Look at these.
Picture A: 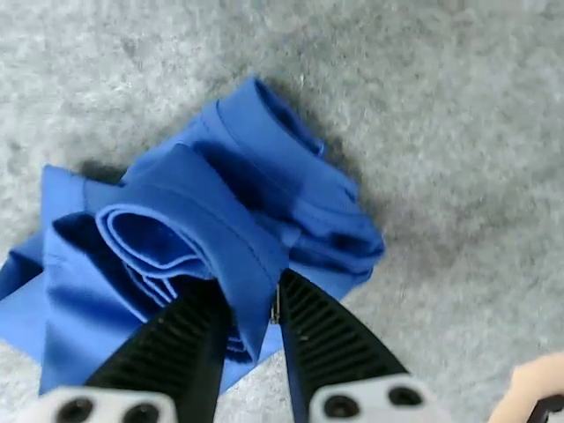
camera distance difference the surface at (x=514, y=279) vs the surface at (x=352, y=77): 3.9 cm
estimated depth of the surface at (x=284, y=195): 14.9 cm
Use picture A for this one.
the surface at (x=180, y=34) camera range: 15.5 cm
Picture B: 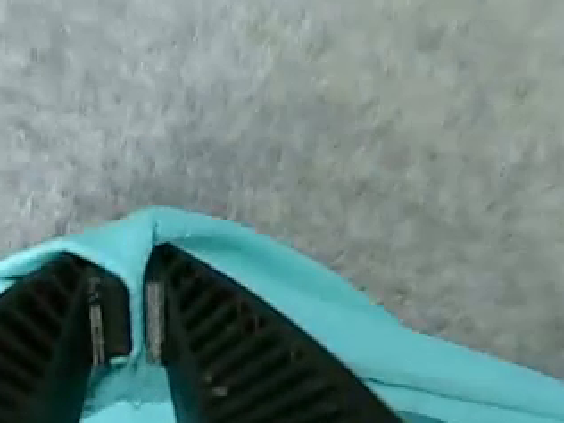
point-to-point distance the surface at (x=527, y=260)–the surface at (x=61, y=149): 15.3 cm
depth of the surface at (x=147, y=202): 23.8 cm
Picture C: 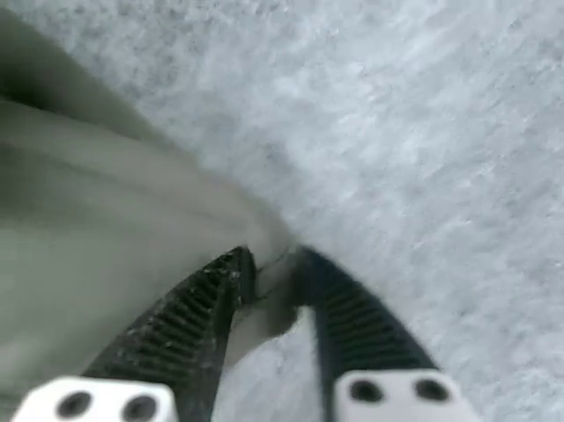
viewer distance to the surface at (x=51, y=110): 12.5 cm
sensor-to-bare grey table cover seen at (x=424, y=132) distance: 13.9 cm
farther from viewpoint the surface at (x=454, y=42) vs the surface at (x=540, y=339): The surface at (x=540, y=339)
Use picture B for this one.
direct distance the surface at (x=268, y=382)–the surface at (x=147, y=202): 14.5 cm
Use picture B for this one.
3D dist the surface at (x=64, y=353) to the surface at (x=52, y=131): 13.5 cm
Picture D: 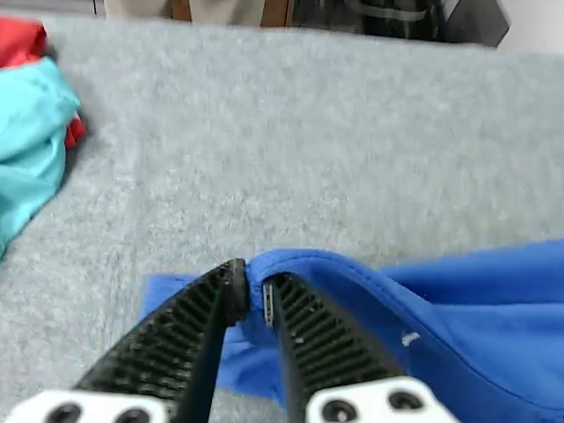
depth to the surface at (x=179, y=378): 8.4 cm
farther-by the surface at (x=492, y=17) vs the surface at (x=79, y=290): 60.8 cm
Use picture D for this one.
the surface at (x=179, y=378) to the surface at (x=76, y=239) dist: 29.7 cm
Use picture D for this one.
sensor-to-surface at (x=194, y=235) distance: 35.1 cm
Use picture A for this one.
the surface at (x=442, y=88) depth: 16.2 cm
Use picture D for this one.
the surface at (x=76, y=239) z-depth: 34.0 cm
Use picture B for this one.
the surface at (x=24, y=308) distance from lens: 11.2 cm
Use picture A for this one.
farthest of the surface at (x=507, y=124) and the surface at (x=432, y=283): The surface at (x=432, y=283)
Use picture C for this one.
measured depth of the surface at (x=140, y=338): 9.0 cm
